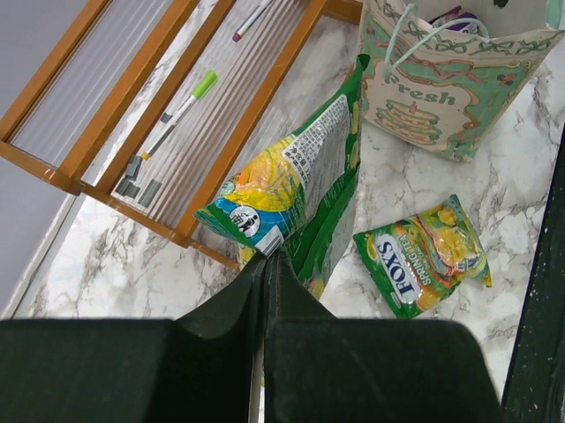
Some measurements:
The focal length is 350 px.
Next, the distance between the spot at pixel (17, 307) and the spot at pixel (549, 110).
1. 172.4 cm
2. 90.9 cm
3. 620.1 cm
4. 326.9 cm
2
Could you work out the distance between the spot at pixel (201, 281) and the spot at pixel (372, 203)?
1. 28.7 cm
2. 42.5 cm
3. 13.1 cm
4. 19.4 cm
1
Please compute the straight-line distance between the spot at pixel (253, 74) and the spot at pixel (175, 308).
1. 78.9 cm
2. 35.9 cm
2
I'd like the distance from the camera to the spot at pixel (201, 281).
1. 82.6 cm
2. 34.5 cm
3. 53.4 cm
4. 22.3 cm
3
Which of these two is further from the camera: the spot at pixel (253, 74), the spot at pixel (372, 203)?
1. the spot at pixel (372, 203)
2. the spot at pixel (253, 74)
1
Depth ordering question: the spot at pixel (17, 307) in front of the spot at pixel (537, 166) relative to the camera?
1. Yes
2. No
2
